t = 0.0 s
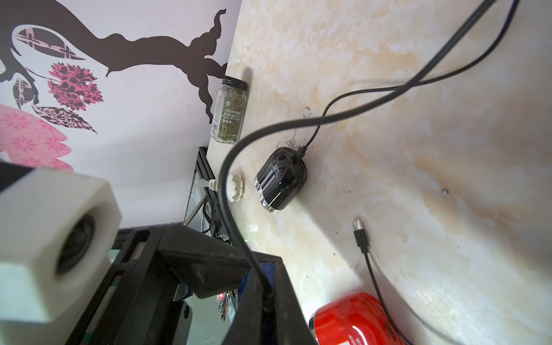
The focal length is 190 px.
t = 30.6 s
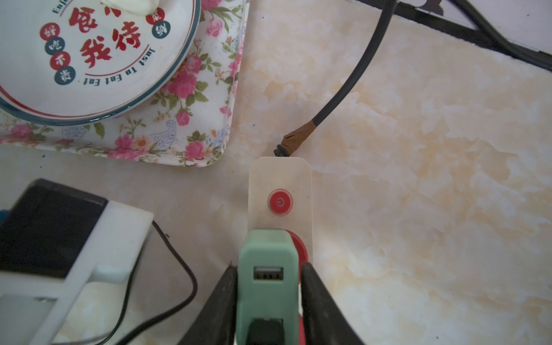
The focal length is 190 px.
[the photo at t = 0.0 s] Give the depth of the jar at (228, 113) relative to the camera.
33.6 cm
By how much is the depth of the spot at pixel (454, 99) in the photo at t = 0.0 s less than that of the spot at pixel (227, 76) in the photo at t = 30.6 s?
6.2 cm
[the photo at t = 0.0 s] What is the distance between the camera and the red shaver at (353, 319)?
14.0 cm
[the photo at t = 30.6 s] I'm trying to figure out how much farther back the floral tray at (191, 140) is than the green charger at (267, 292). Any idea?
9.4 cm
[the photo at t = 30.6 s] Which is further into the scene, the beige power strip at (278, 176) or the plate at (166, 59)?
The plate
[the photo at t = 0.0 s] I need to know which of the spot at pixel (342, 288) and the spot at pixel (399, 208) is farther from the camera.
The spot at pixel (342, 288)
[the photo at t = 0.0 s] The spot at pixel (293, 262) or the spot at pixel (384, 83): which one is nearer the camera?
The spot at pixel (384, 83)
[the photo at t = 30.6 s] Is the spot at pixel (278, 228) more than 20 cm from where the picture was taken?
No
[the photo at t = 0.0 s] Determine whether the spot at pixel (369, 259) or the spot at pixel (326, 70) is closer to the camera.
The spot at pixel (369, 259)
